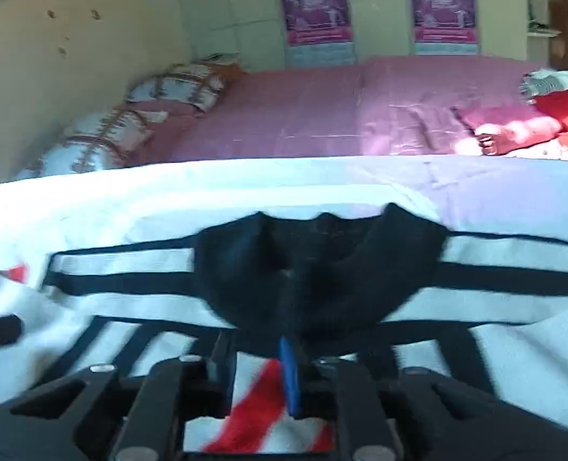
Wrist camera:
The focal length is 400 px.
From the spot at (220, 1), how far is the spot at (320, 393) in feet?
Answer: Best guess: 8.4 feet.
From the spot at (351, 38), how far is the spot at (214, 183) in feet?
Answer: Best guess: 7.2 feet.
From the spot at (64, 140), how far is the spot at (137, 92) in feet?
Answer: Best guess: 2.2 feet.
